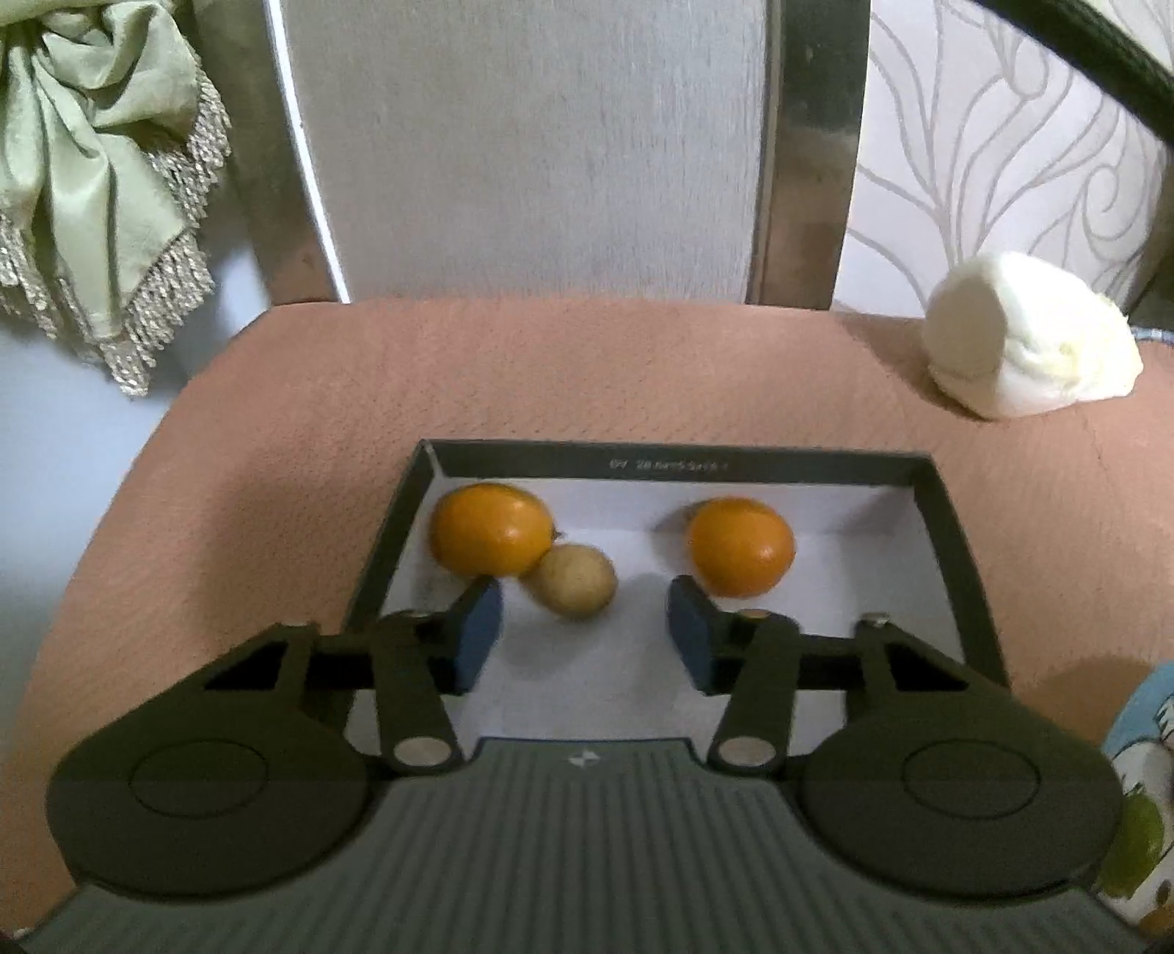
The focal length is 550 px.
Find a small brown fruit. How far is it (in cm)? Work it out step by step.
Location: (572, 581)
Edge pixels: (544, 555), (605, 607)
Size in the image = sqrt((605 - 544)^2 + (607 - 555)^2) = 80 px
Physical size: about 2.4 cm
Depth = focal length * physical size / size in the image = 550 * 2.4 / 80 = 16.5 cm
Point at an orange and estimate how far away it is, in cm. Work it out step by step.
Location: (739, 544)
Edge pixels: (688, 547), (795, 547)
Size in the image = 795 - 688 = 107 px
Physical size: about 3.3 cm
Depth = focal length * physical size / size in the image = 550 * 3.3 / 107 = 17.0 cm
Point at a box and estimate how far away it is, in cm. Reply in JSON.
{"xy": [878, 534], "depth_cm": 17.7}
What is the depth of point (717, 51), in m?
0.230
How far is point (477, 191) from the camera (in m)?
0.296
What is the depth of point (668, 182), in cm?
29.0
